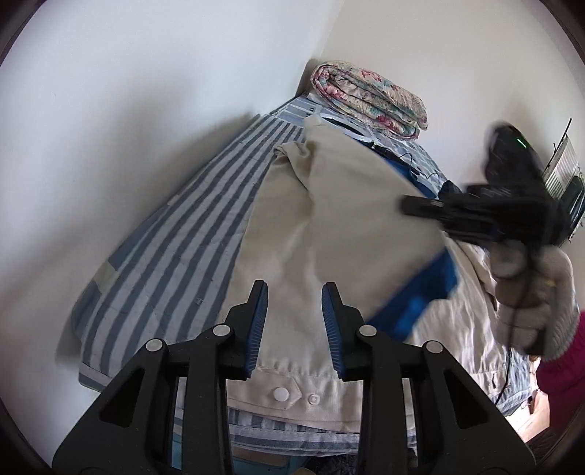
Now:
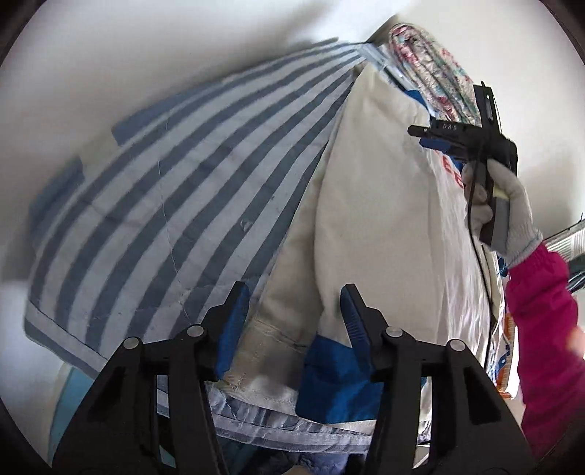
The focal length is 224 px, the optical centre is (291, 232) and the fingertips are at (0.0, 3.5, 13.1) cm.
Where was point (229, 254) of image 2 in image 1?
[191, 320]
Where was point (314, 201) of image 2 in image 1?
[241, 273]
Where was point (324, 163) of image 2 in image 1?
[246, 243]
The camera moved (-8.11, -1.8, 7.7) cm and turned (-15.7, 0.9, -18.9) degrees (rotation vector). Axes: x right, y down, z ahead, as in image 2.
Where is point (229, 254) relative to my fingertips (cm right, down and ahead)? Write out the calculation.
Match in image 1: (191, 320)
Lens distortion: too large to triangulate
Estimated depth ≈ 13.1 cm
Right of the camera = (x − centre x) × depth / focal length = (229 − 291) × 13.1 / 224 = -3.6 cm
Down from the camera = (y − centre y) × depth / focal length = (254 − 232) × 13.1 / 224 = 1.3 cm
From the fingertips = (right, down, depth) − fingertips = (-3.6, 1.3, 13.1) − (0.0, 3.5, 13.1) = (-3.6, -2.2, 0.0) cm
Between the fingers? no
